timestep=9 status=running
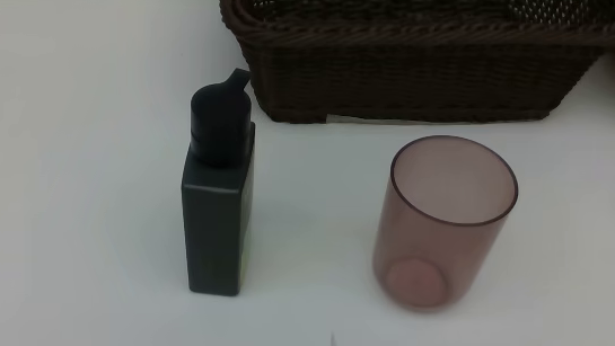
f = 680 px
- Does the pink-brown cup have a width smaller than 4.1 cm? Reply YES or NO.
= NO.
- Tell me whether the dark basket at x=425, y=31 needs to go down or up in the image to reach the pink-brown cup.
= down
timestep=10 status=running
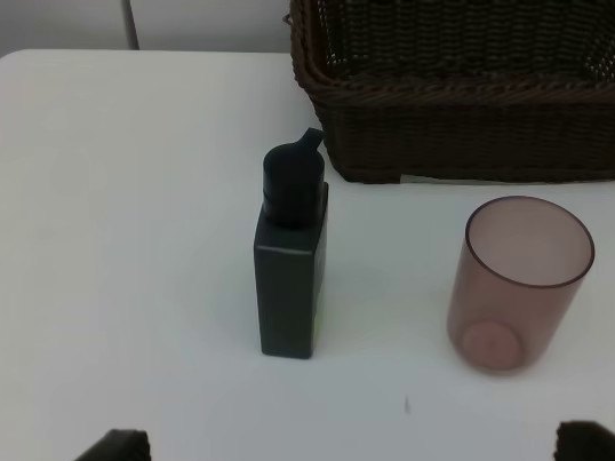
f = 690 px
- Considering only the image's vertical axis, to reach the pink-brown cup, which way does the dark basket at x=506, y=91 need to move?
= down
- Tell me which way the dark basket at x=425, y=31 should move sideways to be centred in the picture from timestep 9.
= left
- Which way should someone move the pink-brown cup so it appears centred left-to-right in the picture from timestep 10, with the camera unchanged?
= left
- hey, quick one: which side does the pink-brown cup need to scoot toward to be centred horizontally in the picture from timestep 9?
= left
